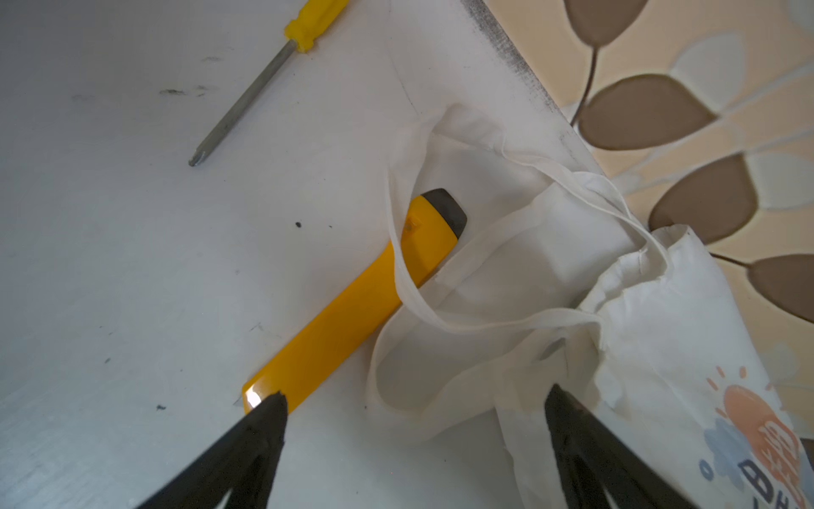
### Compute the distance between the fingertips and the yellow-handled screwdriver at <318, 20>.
0.229 m.

